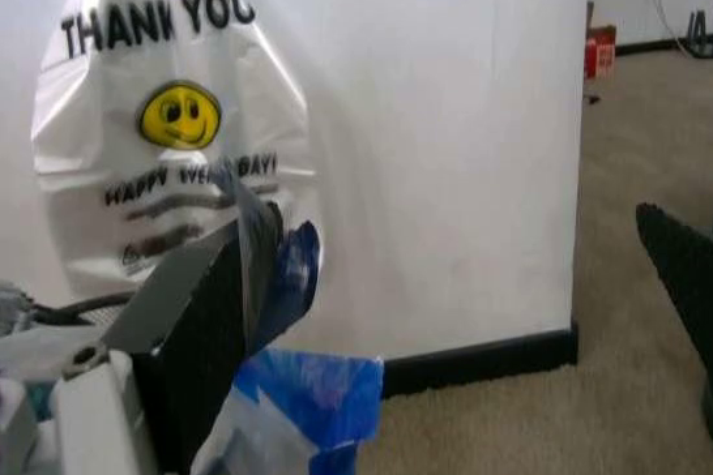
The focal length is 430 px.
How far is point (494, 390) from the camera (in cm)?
62.7
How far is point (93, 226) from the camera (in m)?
0.479
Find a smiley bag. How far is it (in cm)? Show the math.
Position in the image: (165, 86)
Endpoints: (34, 116), (265, 41)
Apparent span = √((265 - 34)² + (116 - 41)²) = 243 px
Real span ≈ 25.1 cm
Distance = focal length · real span / apparent span = 430 · 25.1 / 243 = 44.4 cm
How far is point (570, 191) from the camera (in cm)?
58.2
